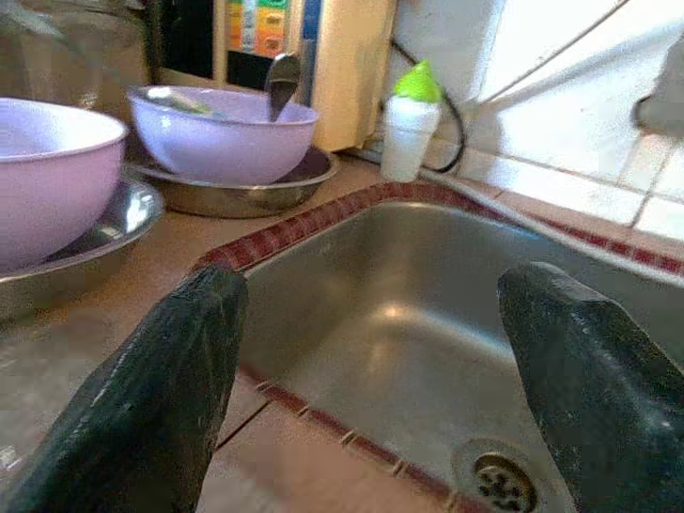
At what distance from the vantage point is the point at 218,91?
39.5cm

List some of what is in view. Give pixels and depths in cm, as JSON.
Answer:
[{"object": "basin", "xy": [428, 322], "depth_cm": 46.8}]

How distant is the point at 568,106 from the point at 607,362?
45.3 cm

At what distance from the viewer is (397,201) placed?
0.43 meters

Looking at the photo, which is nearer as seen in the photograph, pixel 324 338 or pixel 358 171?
pixel 324 338

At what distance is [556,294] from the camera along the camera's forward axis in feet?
0.26

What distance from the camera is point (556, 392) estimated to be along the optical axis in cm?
7.6

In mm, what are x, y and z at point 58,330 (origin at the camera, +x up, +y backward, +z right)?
(-32, -175, -116)

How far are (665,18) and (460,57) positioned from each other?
0.18 meters

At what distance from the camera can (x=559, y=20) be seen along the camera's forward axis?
1.382ft

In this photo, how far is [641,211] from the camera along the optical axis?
17.14 inches

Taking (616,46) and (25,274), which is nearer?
(25,274)

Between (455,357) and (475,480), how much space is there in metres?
0.13

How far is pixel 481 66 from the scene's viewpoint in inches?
18.40

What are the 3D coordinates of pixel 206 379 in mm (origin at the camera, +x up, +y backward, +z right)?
(-22, -73, -23)

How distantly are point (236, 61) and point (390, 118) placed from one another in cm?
16.0

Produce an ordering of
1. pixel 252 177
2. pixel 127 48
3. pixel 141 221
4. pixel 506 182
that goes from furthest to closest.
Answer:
pixel 506 182, pixel 127 48, pixel 252 177, pixel 141 221

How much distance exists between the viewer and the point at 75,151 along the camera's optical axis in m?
0.17
